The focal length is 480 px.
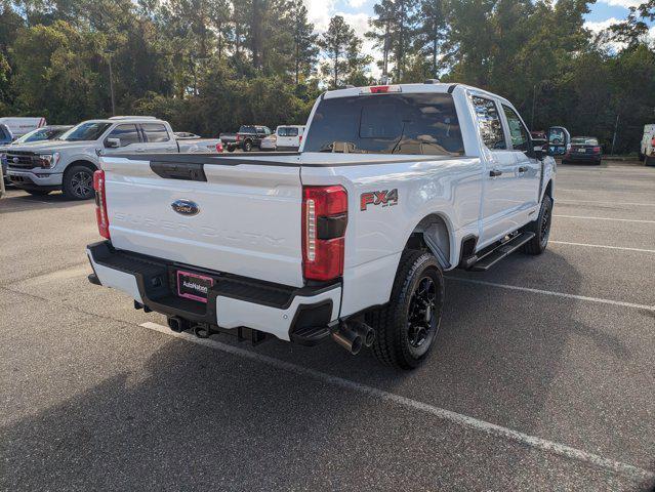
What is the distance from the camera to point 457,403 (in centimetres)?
301

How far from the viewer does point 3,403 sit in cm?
301

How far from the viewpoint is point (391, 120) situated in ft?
15.3

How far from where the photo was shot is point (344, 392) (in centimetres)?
316

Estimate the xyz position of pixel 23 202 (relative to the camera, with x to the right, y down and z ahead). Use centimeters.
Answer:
(-718, -103, 1130)

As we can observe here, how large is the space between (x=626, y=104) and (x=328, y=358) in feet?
125

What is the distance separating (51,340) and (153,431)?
170cm

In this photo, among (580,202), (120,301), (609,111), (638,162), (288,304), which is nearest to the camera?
(288,304)

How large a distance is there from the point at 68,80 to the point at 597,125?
47.3 m

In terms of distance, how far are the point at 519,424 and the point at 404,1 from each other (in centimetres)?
5947

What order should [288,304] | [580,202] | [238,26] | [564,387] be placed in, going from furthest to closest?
1. [238,26]
2. [580,202]
3. [564,387]
4. [288,304]

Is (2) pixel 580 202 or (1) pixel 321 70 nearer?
(2) pixel 580 202

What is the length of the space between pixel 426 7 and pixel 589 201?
46708mm

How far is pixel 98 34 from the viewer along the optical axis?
49.7 meters

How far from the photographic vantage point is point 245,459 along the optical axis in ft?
8.15

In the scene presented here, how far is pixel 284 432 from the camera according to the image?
272 centimetres

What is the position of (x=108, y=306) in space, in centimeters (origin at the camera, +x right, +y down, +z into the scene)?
(-212, 59, 462)

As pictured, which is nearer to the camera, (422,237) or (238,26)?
(422,237)

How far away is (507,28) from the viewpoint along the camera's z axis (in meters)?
35.1

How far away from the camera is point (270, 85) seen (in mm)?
46250

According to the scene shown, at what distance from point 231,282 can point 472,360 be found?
6.35 ft

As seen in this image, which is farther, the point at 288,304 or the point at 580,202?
the point at 580,202

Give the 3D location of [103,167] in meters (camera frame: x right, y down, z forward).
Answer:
(-1.58, -0.55, 3.38)
